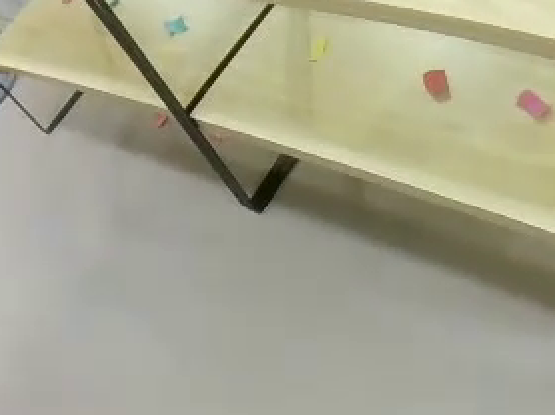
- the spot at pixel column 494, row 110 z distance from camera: 0.527 metres
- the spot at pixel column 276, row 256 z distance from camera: 0.731 metres
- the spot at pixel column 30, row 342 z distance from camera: 0.802 metres
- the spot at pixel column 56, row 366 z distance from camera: 0.766 metres
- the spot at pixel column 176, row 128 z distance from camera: 0.900 metres
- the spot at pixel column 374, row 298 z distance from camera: 0.660 metres
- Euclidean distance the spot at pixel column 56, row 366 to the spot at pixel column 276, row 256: 0.279 metres
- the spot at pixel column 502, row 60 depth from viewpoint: 0.549 metres
